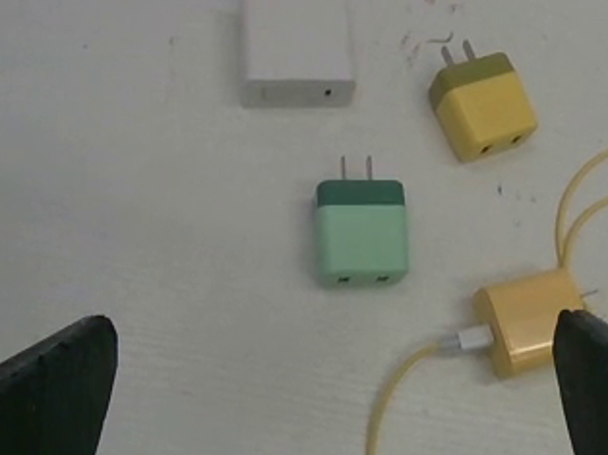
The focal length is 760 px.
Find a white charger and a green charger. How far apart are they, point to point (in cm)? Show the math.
White charger: pixel (299, 45), depth ≈ 36.6 cm
Green charger: pixel (363, 237), depth ≈ 33.8 cm
Difference across the image ≈ 9.7 cm
Depth difference = 36.6 - 33.8 = 2.8 cm
Distance = √(difference across the image² + depth difference²) = √(9.7² + 2.8²) = 10.1 cm
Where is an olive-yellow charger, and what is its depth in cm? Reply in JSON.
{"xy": [483, 101], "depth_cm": 37.4}
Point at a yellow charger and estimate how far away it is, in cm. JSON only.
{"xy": [525, 320], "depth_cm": 34.0}
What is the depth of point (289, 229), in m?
0.361
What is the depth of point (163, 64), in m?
0.380
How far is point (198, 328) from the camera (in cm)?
33.8
